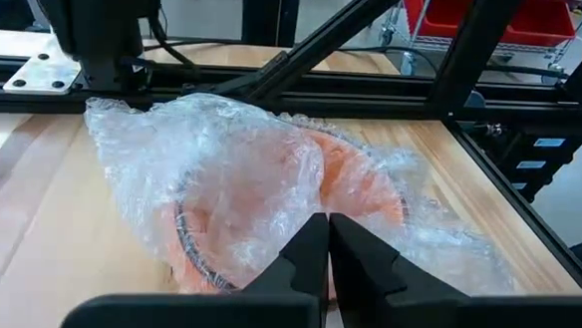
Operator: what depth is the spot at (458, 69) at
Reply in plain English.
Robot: The depth of the spot at (458, 69) is 0.339 meters.
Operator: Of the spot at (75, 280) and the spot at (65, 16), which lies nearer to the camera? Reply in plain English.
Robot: Of the spot at (75, 280) and the spot at (65, 16), the camera is closer to the spot at (75, 280).
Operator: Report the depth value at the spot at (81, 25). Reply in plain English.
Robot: The depth of the spot at (81, 25) is 0.262 meters.
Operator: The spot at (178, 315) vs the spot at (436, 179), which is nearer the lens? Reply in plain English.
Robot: Looking at the spot at (178, 315) and the spot at (436, 179), the camera sits closer to the spot at (178, 315).
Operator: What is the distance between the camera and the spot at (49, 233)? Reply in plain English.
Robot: From where the picture was taken, the spot at (49, 233) is about 0.216 meters away.
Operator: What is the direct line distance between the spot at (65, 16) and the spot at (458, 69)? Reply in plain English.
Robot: The spot at (65, 16) and the spot at (458, 69) are 0.363 meters apart.
